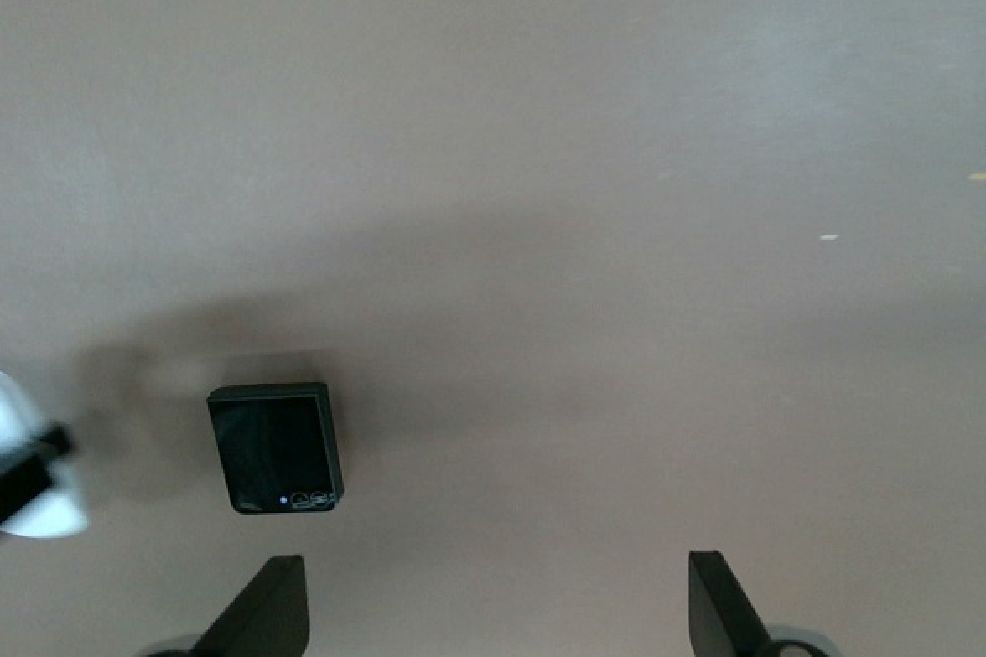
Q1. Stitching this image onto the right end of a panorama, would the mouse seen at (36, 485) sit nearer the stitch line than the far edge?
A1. yes

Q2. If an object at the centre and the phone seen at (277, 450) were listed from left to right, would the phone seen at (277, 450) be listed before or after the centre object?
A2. before

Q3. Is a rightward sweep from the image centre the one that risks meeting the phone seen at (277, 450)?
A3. no

